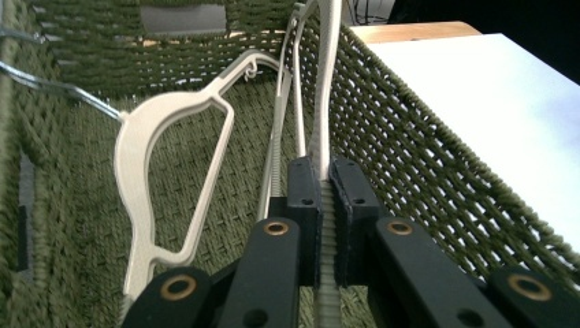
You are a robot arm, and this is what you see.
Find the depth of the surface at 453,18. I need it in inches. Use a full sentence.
The range from the camera to the surface at 453,18 is 53.0 in.
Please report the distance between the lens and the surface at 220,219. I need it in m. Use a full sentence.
In camera coordinates, the surface at 220,219 has a depth of 0.254 m.
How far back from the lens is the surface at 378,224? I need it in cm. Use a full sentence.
The surface at 378,224 has a depth from the camera of 7.5 cm.
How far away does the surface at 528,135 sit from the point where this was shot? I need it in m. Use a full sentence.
The depth of the surface at 528,135 is 0.447 m.
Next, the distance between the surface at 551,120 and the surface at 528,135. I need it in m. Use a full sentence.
The estimated distance from the surface at 528,135 to the surface at 551,120 is 0.095 m.
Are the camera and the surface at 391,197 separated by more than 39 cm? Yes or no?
No
